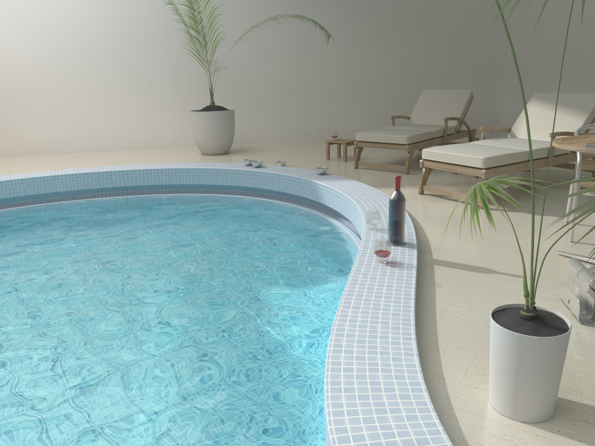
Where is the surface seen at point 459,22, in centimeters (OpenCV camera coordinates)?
(282, -348, 896)

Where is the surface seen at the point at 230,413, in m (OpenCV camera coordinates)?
(-0.28, 0.81, 2.20)

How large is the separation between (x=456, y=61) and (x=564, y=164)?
14.2ft

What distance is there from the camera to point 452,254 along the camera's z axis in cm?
326

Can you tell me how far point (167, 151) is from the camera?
813 centimetres

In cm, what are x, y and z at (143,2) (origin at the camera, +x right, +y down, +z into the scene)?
(-236, -338, 788)

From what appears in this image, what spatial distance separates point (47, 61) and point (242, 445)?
7611 mm

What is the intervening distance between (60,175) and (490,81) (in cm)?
739

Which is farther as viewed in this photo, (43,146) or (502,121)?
(502,121)

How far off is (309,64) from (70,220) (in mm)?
4947

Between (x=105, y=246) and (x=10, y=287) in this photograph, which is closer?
(x=10, y=287)

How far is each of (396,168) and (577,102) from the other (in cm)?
190

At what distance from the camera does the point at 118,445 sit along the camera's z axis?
6.66 ft

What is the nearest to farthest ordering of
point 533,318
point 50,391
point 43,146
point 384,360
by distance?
point 533,318 < point 384,360 < point 50,391 < point 43,146

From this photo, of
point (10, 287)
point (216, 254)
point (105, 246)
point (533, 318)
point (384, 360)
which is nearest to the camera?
point (533, 318)

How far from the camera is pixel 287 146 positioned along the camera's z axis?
330 inches

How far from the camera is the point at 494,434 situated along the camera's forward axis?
1650 millimetres

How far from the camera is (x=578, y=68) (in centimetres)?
765

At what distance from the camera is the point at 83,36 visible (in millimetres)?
7852

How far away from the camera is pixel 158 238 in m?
4.63

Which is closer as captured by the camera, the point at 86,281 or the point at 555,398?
the point at 555,398

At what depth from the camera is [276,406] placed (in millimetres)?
2240

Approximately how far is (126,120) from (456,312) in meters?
7.10
